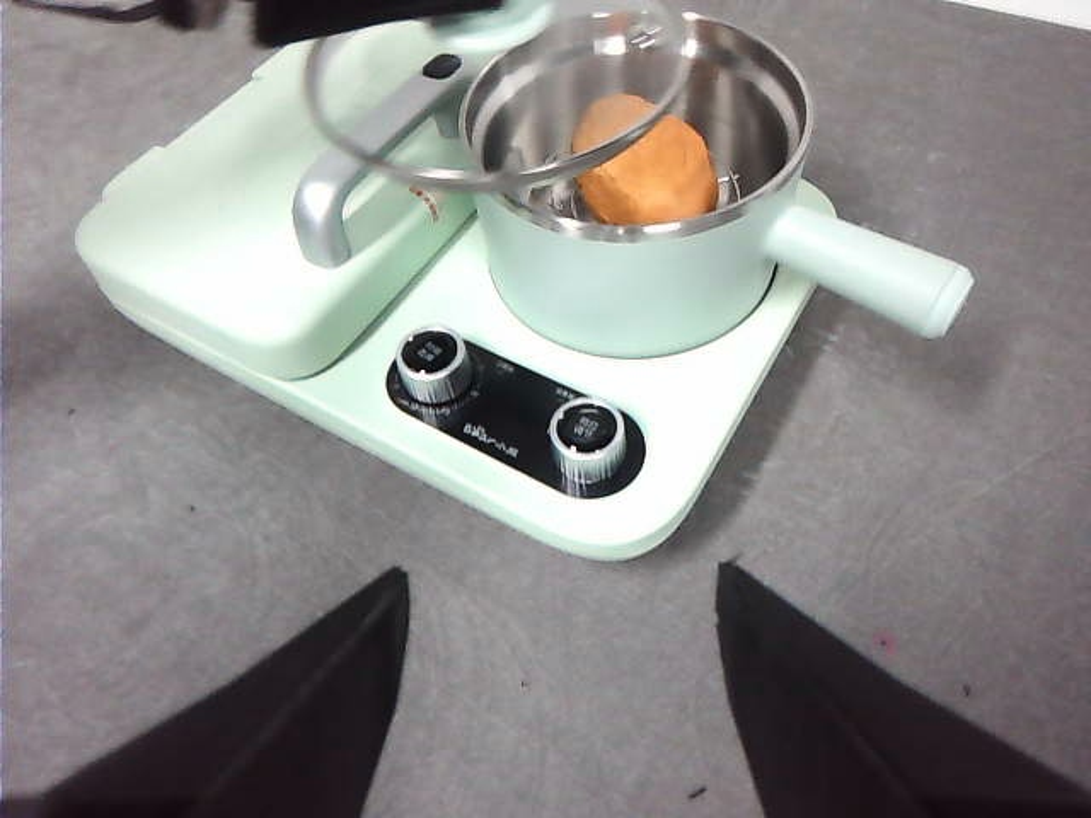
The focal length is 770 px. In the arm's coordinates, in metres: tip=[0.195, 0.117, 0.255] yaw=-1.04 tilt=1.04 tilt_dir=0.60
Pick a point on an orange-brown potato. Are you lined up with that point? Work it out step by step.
Orange-brown potato: pixel (645, 159)
Going straight down, the gripper lands: below the image
Gap right in the image ≈ 0.027 m
Gap up in the image ≈ 0.239 m
Image right, in the arm's axes = (cos(yaw), sin(yaw)) = (cos(-1.04), sin(-1.04)) = (0.506, -0.862)
Image up, in the arm's axes = (-sin(yaw), cos(yaw)) = (0.862, 0.506)
Move = gap right × image right + gap up × image up = 0.027 × (0.506, -0.862) + 0.239 × (0.862, 0.506) = (0.220, 0.098) m
Target = tip + move = (0.195, 0.117) + (0.220, 0.098) = (0.415, 0.215) m
Length of the move = √(0.220² + 0.098²) = 0.241 m
Lined up (within 0.02 m)? 0.241 ≥ 0.02, so no
